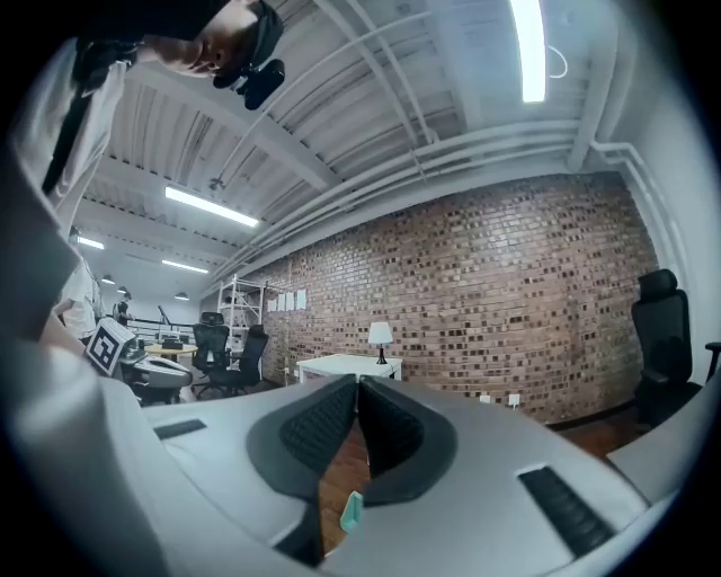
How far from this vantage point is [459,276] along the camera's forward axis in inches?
54.28

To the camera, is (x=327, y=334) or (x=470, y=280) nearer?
(x=470, y=280)

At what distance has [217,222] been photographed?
8.288 feet

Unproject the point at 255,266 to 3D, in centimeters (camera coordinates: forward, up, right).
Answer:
(348.1, 46.1, -234.8)

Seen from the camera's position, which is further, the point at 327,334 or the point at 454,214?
the point at 327,334

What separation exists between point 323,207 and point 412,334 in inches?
67.96

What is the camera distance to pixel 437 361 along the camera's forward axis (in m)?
1.352

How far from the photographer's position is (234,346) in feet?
8.315

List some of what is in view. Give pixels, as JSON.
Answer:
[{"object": "dustpan", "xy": [353, 511]}]

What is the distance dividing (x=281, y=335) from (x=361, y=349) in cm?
151.8

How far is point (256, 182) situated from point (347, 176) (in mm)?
1208

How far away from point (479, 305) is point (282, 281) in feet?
9.221

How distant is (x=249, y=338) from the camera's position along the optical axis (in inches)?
81.76

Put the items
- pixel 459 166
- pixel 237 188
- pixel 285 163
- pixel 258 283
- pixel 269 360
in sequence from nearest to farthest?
pixel 459 166 → pixel 285 163 → pixel 237 188 → pixel 269 360 → pixel 258 283

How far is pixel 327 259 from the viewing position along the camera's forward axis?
2.277 m

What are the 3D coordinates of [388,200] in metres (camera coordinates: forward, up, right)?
(1.881, 1.034, 0.342)

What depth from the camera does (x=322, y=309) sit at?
2.163 metres

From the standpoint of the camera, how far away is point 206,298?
520.2cm
